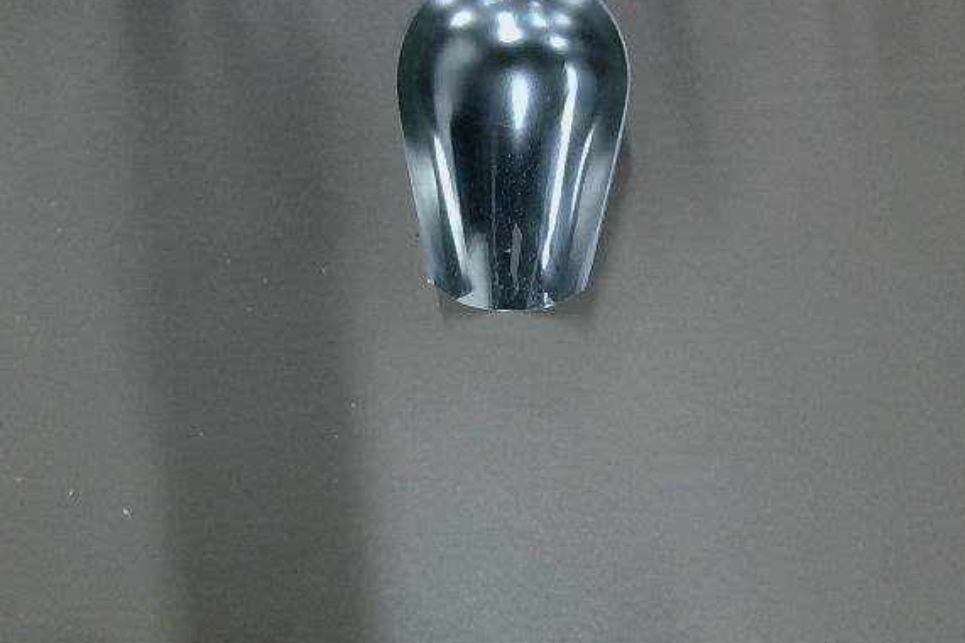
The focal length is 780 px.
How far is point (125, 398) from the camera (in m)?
0.355
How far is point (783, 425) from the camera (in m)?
0.363
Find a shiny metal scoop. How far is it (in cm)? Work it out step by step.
Position in the image: (514, 60)
Endpoints: (399, 89), (627, 89)
Span in the image = 627 - 399 = 228 px
Actual span ≈ 9.4 cm
Distance = focal length * actual span / span in the image = 780 * 9.4 / 228 = 32.2 cm
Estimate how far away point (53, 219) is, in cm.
35.3
